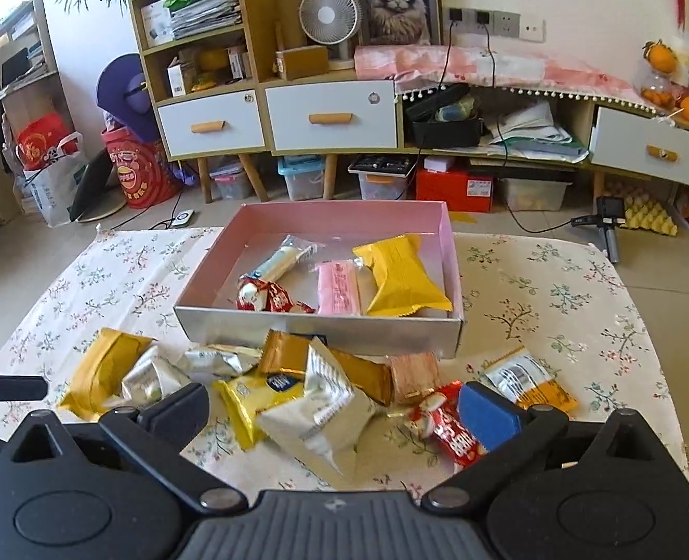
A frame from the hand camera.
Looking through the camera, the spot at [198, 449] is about 10.4 inches away.
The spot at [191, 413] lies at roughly 4.1 inches from the camera.
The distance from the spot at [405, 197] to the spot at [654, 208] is 35.8 inches.
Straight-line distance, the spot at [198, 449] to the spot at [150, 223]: 47.2 inches.
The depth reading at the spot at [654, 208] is 39.8 inches.
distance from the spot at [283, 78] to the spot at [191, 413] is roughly 41.7 inches
